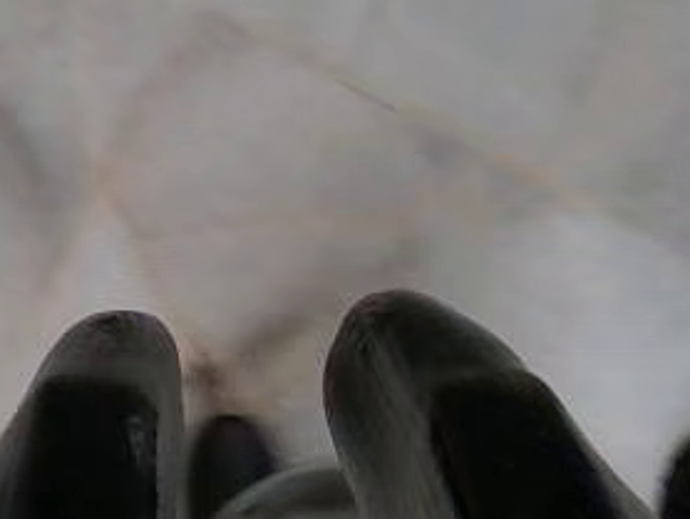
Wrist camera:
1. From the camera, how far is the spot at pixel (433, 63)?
27.6 inches
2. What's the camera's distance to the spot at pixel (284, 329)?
26.3 inches
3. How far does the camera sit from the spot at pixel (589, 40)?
28.4 inches
